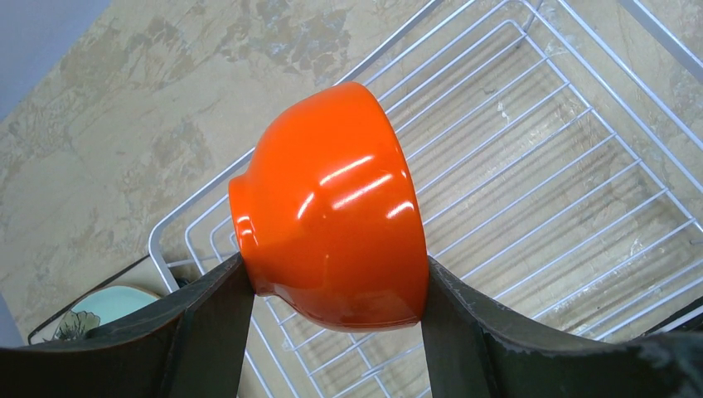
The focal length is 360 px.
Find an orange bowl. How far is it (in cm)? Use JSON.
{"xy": [326, 211], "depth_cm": 11.2}
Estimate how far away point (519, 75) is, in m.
0.35
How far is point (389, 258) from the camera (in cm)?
11.4
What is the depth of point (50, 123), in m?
0.51
